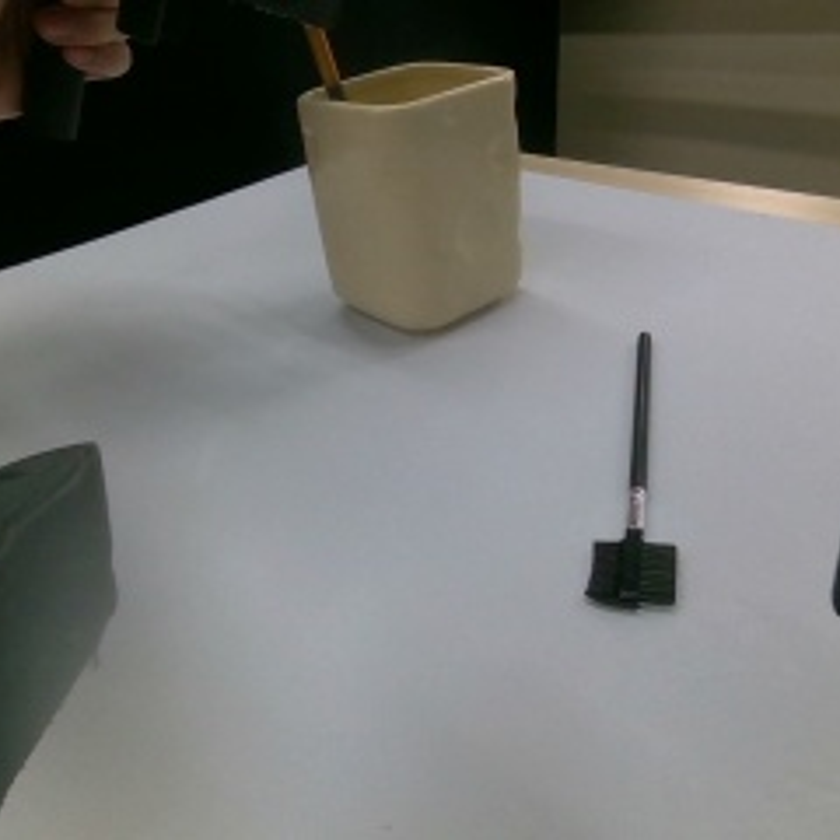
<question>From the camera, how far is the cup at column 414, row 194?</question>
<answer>Depth: 33.2 centimeters.</answer>
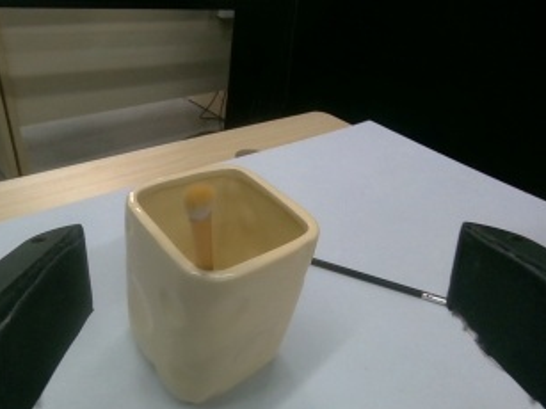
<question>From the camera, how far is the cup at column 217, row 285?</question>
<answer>Depth: 16.2 centimeters.</answer>
